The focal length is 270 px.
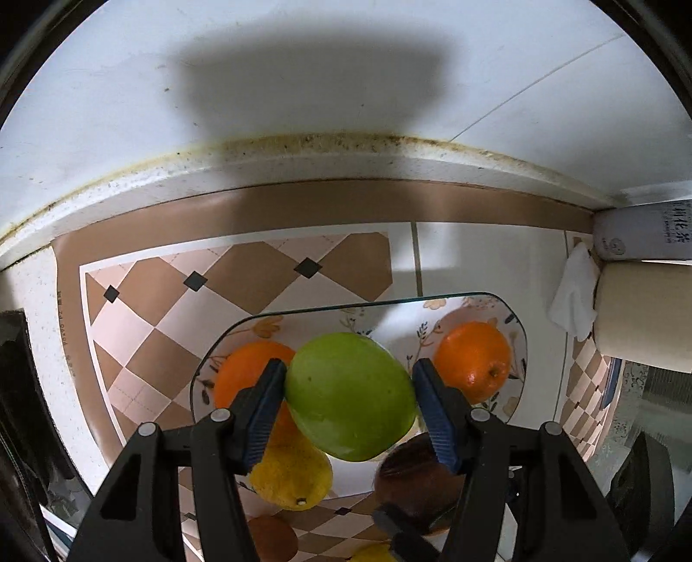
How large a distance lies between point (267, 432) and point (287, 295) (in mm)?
110

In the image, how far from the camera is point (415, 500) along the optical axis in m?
0.100

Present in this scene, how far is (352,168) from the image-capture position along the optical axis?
166mm

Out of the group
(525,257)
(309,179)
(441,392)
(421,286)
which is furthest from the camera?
(525,257)

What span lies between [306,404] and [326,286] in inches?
4.10

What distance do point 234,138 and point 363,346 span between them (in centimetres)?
13.2

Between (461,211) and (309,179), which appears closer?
(309,179)

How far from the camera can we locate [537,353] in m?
0.241

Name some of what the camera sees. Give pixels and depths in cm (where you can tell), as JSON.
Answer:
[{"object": "cream utensil holder", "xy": [645, 316]}, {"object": "can", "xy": [649, 234]}, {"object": "tiled wall", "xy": [303, 87], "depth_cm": 8.9}, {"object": "white tissue", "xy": [573, 298], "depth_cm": 23.5}, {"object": "patterned plate", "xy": [519, 342], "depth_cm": 20.0}, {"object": "yellow fruit", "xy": [292, 474], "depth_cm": 13.2}]

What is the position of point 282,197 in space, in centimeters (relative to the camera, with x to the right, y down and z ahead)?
(-4.7, -6.8, 17.7)

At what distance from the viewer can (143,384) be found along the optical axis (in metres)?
0.160

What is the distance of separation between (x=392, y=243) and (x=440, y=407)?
13.8 cm

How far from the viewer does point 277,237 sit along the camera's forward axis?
7.03 inches

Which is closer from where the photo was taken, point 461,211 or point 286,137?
point 286,137

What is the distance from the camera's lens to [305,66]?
75mm

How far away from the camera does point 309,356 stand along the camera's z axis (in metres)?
0.105

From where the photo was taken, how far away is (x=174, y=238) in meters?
0.162

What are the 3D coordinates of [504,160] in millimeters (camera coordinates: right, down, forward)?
(126, -107, 167)
